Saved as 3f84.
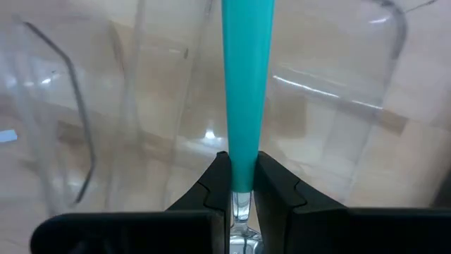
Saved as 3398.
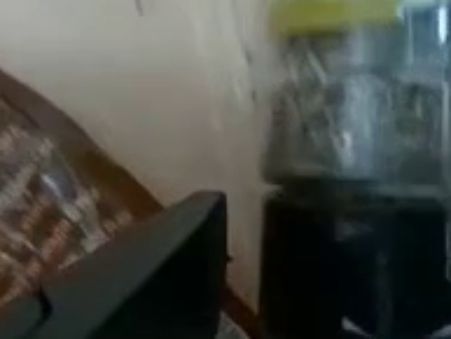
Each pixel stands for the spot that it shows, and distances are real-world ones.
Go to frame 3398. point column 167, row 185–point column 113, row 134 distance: 13 mm
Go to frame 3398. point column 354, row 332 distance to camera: 92 mm
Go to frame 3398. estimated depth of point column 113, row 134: 136 mm
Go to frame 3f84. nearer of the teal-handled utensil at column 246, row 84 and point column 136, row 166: the teal-handled utensil at column 246, row 84
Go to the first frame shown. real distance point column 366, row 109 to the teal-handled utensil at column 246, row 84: 139 mm
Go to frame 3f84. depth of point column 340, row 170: 183 mm
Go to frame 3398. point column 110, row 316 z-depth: 74 mm
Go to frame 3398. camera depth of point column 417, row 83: 90 mm
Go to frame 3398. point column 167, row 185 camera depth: 135 mm
